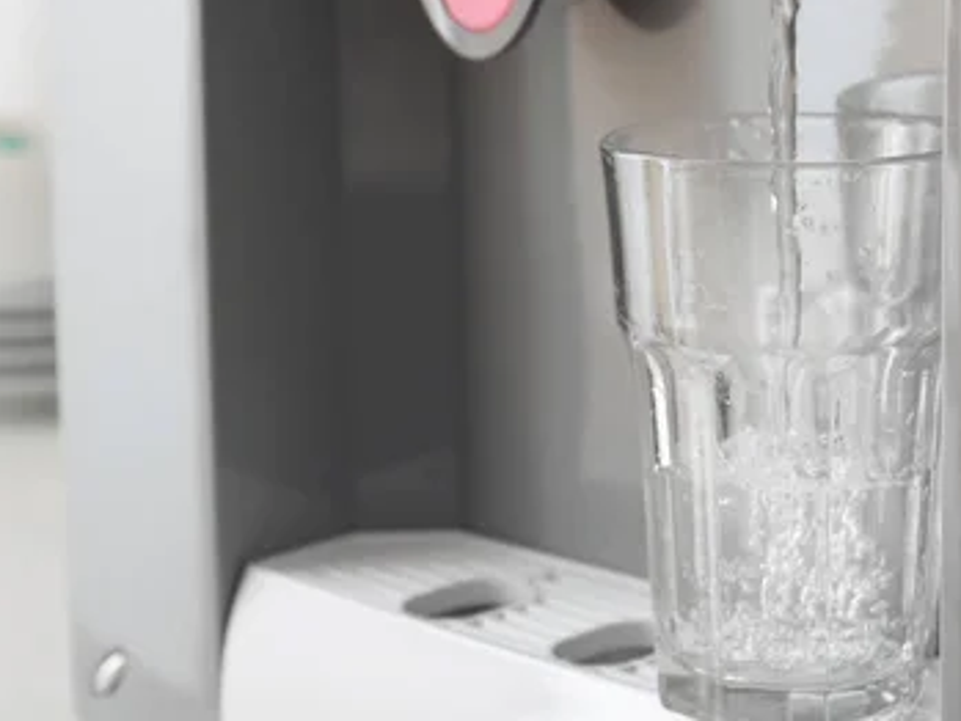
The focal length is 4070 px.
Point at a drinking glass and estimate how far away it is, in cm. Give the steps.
Location: (918, 105)
Opposite edges: (896, 78), (934, 656)
Span in pixels = √((934 - 896)² + (656 - 78)²) = 579 px
Physical span ≈ 12.3 cm
Depth = focal length × physical span / span in pixels = 4070 × 12.3 / 579 = 86.5 cm
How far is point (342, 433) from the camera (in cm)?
96.3
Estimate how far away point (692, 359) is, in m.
0.838
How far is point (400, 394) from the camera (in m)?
0.970
